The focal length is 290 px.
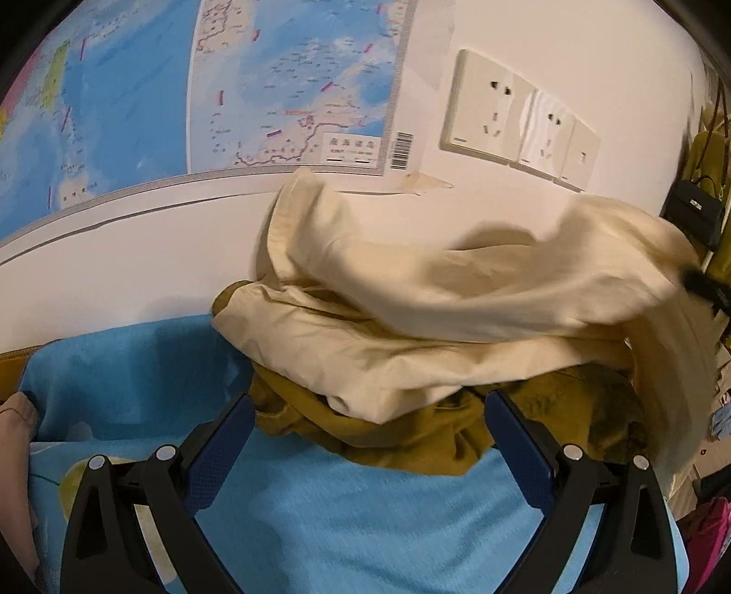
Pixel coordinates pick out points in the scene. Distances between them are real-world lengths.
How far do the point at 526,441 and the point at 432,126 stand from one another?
0.195 meters

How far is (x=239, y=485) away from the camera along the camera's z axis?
13.8 centimetres

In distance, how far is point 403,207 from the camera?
8.07 inches

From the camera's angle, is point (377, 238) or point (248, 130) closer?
point (248, 130)

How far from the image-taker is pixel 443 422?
0.499ft

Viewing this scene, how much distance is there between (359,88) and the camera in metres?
0.140

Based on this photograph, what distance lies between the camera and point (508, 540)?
123mm

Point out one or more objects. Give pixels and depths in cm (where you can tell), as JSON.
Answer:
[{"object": "blue sheet", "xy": [358, 513], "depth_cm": 13.7}, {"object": "olive-brown garment", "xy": [413, 434], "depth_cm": 13.8}, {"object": "coloured map", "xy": [182, 88]}, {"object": "pink cloth", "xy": [16, 439]}]

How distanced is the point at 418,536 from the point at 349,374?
0.119m

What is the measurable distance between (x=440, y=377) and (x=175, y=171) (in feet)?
0.610

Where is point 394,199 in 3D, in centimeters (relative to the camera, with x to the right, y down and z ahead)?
(2.1, -7.1, 19.8)

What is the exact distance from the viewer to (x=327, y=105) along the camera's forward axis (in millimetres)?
141

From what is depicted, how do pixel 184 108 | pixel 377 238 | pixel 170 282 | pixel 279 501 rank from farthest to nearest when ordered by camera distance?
pixel 377 238, pixel 170 282, pixel 279 501, pixel 184 108

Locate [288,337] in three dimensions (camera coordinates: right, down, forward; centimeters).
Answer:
(-4.0, 2.1, 14.3)

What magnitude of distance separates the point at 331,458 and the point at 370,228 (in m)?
0.163

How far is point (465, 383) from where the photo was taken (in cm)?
13.6

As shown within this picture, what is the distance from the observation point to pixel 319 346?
140mm

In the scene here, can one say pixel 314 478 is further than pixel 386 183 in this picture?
No
